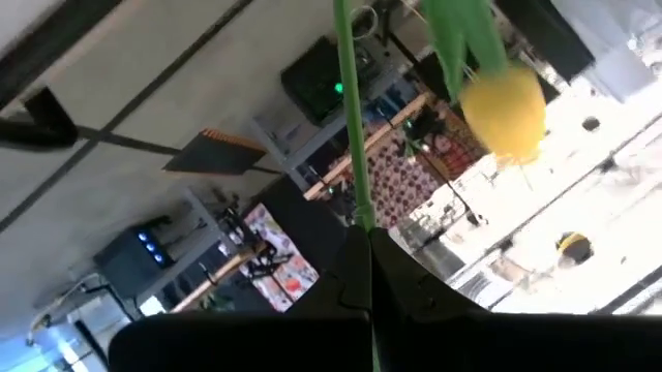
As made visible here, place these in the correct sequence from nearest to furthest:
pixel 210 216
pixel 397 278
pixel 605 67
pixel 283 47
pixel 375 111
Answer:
pixel 397 278 → pixel 283 47 → pixel 375 111 → pixel 210 216 → pixel 605 67

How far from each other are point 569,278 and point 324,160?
3251 millimetres

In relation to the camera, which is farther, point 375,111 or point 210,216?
point 210,216

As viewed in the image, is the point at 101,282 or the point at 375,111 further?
the point at 101,282

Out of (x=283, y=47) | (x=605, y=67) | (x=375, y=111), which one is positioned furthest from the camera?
(x=605, y=67)

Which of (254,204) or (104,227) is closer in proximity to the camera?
(104,227)

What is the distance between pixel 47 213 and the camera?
6.581 feet

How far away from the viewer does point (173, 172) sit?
2.62 m

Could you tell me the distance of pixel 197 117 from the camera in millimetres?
2226

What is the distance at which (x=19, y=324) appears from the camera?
3106 millimetres

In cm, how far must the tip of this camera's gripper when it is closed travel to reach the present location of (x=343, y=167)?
267.6

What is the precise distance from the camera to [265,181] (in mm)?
4546

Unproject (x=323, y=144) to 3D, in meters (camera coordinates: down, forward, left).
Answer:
(-0.363, 2.733, 0.101)

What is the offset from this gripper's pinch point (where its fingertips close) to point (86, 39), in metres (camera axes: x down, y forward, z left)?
(-0.150, 0.181, 0.230)

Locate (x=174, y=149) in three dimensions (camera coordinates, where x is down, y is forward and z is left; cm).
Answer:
(-28.0, 236.6, 114.7)

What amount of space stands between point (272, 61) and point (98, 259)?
2438 mm

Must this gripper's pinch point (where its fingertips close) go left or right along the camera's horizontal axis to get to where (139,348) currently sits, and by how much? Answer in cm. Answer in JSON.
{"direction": "left", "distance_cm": 3.2}

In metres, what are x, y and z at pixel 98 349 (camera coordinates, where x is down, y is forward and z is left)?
(1.706, 3.495, 2.506)

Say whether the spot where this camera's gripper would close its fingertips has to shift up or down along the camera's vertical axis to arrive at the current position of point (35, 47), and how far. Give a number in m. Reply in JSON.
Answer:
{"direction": "up", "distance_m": 0.137}

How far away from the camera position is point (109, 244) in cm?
298.0

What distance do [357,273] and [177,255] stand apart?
359.7 centimetres

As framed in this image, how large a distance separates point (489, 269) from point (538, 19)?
326.5 cm

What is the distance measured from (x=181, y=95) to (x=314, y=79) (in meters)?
0.96

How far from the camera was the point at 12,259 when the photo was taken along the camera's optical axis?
2.17 meters

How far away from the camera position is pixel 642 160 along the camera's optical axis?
368.8 centimetres

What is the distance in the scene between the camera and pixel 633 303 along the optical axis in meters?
3.52

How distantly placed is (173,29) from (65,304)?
327.4 cm
